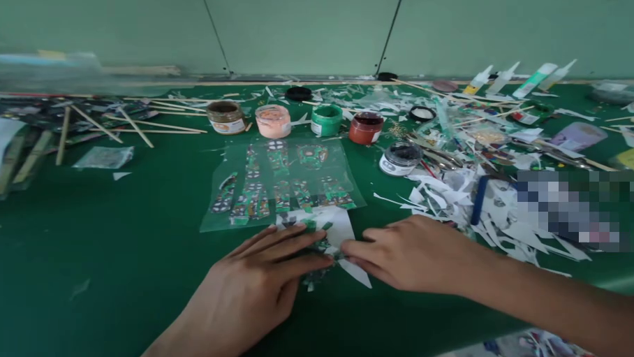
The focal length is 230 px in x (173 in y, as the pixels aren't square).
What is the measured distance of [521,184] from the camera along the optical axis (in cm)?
33.5

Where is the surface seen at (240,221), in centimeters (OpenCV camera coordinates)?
(-8.7, 6.6, 27.9)

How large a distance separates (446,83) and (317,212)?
58.8 centimetres

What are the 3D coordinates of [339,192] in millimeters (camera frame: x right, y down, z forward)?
(32, 25, 315)

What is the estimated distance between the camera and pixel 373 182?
1.085ft

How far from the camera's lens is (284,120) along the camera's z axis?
0.359m

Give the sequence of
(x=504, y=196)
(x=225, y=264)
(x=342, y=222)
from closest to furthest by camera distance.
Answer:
(x=225, y=264) < (x=342, y=222) < (x=504, y=196)

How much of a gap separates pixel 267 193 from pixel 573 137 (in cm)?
55.0

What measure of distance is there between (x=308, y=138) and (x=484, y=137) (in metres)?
0.340

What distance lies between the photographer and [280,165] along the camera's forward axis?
34.9 centimetres

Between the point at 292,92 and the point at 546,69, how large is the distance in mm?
596

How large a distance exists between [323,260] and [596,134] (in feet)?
1.782

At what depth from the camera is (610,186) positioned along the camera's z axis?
1.123ft

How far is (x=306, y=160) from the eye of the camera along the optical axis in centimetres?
35.6

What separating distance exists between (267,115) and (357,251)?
1.013ft

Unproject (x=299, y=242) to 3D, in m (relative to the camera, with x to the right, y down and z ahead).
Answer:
(-0.017, 0.086, 0.247)

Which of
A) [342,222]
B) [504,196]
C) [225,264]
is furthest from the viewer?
[504,196]

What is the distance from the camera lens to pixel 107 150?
1.176 ft

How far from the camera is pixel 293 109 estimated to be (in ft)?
1.460

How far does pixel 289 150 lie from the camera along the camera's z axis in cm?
36.6

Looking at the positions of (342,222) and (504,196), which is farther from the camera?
(504,196)
